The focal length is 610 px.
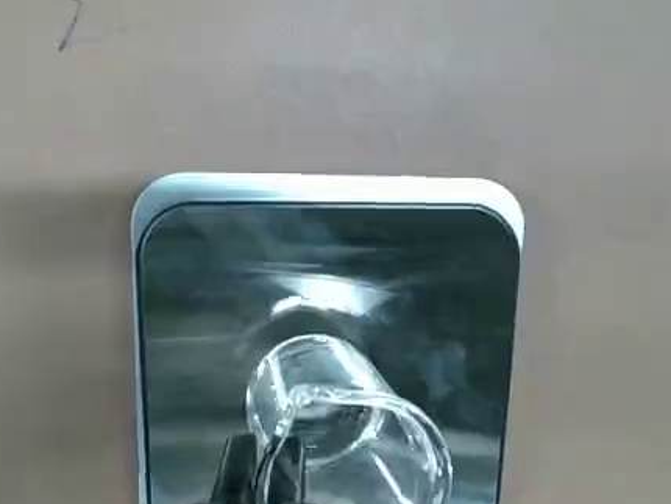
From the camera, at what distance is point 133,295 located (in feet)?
0.703

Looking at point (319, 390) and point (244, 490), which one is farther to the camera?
point (319, 390)

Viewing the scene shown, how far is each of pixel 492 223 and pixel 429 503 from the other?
0.329 ft

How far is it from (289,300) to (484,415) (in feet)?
0.281

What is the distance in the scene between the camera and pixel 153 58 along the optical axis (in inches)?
8.70

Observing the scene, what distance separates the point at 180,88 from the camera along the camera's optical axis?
0.224 m

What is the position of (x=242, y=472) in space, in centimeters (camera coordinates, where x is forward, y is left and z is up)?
(12.8, 2.0, -4.7)

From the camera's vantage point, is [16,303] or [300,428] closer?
[300,428]

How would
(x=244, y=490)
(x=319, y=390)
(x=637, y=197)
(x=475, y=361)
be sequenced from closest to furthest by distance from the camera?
1. (x=244, y=490)
2. (x=319, y=390)
3. (x=475, y=361)
4. (x=637, y=197)

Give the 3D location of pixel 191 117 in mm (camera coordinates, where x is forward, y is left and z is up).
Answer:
(226, 55, 51)

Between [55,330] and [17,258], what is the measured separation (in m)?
0.032

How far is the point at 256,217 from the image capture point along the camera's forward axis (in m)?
0.209

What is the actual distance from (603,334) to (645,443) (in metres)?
0.057

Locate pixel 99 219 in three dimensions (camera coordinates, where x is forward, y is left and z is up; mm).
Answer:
(230, 92, 13)

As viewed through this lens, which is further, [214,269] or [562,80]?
[562,80]

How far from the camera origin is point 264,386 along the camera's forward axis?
213 mm

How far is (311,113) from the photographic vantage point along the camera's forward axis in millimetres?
231

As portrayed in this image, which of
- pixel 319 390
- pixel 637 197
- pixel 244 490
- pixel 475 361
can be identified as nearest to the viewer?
pixel 244 490

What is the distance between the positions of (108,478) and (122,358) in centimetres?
5.4

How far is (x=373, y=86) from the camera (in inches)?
9.12

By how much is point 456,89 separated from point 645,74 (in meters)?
0.076

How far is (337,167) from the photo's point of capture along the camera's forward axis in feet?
0.773

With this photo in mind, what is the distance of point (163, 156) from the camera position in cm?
22.8
